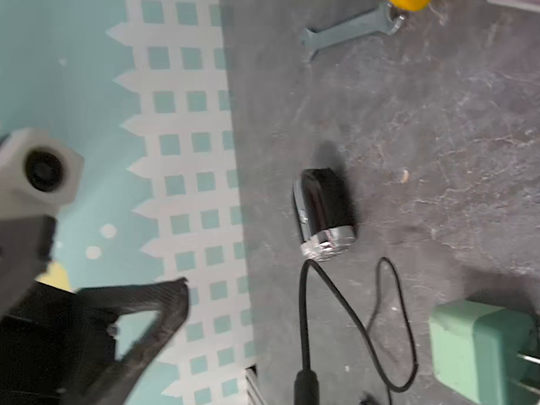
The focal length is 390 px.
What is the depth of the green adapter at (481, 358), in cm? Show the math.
True size: about 5.2 cm
Edge pixels: (433, 366), (539, 349)
Size in the image = sqrt((539 - 433)^2 + (366 - 349)^2) = 107 px
Depth = focal length * true size / size in the image = 390 * 5.2 / 107 = 19.0 cm
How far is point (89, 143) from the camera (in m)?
0.58
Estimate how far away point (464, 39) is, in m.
0.20
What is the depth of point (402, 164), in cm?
25.3
